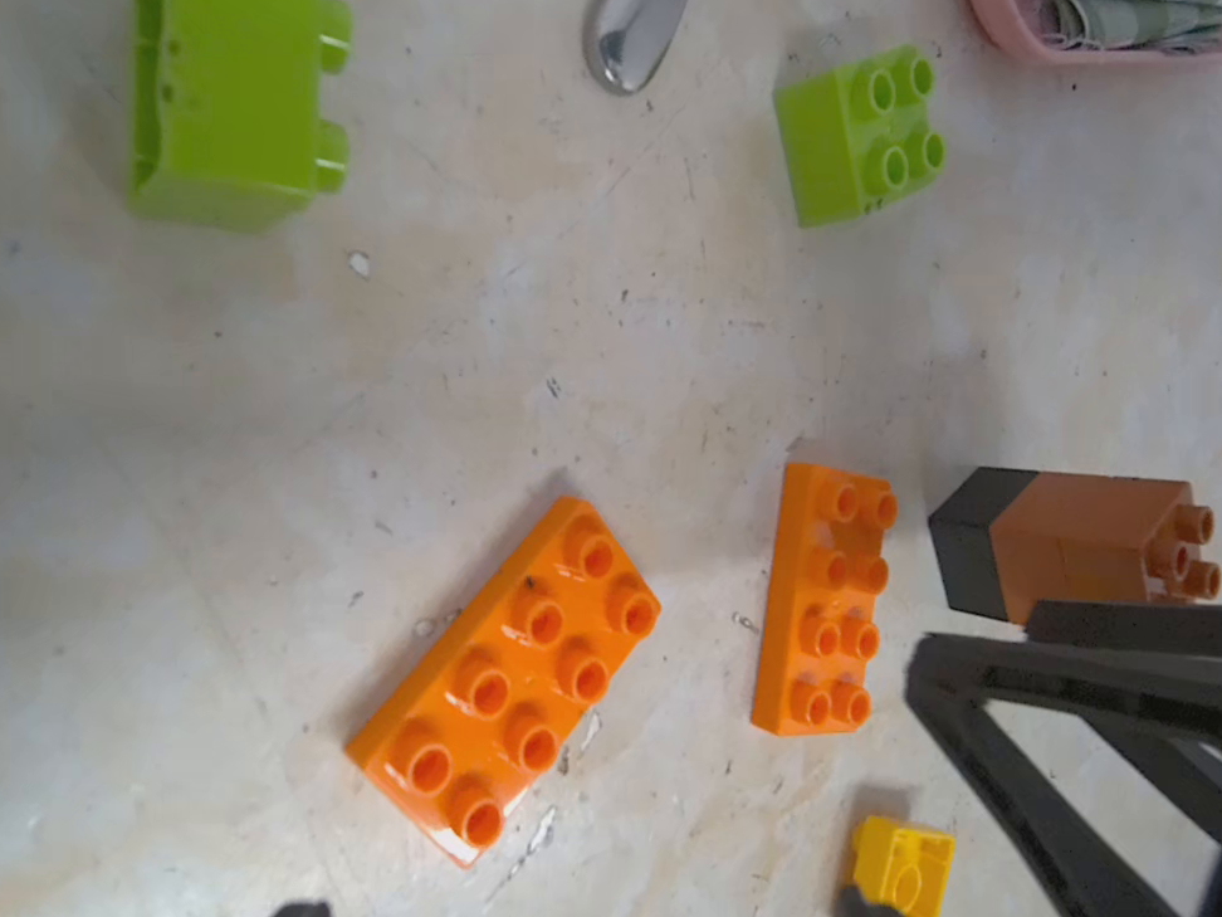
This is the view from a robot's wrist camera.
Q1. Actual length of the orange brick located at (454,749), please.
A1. Approximately 61 mm.

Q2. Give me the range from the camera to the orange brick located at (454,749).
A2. Approximately 155 mm.

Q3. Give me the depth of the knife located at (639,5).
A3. Approximately 176 mm.

